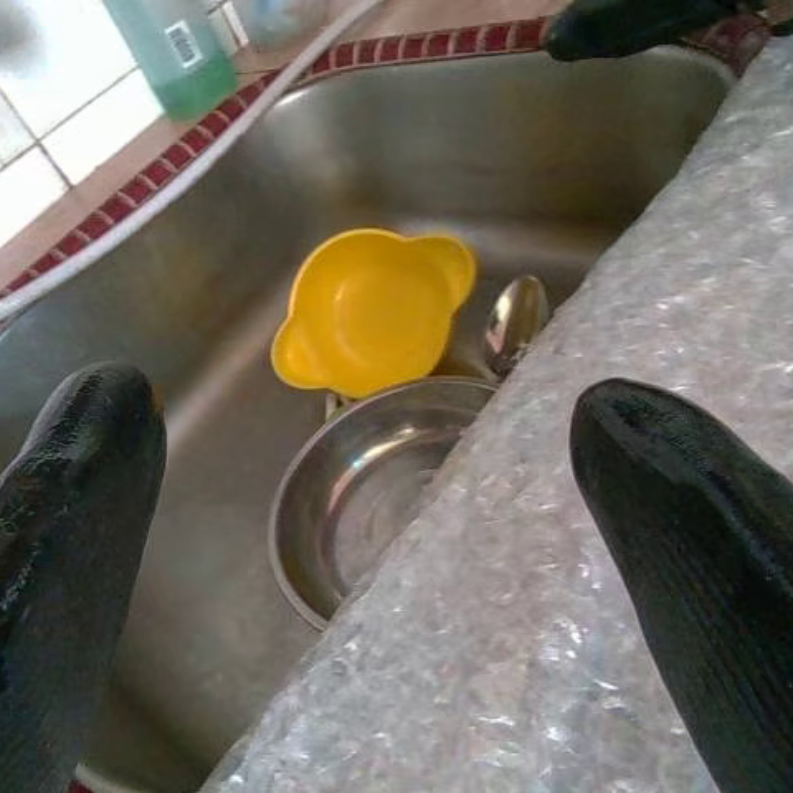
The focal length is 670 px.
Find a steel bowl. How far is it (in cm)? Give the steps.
Pixel: (351, 488)
Edge pixels: (277, 581), (445, 377)
Size in pixels = sqrt((445 - 277)^2 + (581 - 377)^2) = 264 px
True size ≈ 15.2 cm
Distance from the camera = focal length * true size / size in pixels = 670 * 15.2 / 264 = 38.6 cm
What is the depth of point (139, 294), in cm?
43.4
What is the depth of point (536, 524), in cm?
13.8
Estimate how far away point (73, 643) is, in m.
0.069
